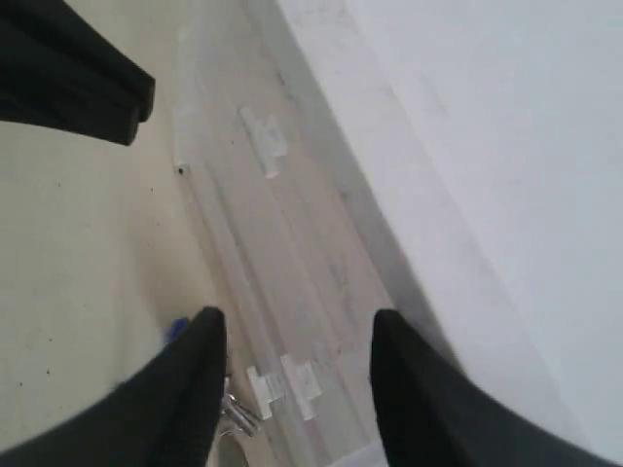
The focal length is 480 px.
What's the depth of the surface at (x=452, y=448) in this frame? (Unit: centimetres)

roughly 6.6 centimetres

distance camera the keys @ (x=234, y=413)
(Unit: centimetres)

roughly 29.1 centimetres

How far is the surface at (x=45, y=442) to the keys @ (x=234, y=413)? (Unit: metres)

roughly 0.245 metres

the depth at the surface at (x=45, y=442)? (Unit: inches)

roughly 2.5 inches

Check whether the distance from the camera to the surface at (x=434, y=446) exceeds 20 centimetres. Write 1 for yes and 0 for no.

0

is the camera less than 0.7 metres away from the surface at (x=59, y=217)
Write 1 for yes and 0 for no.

1

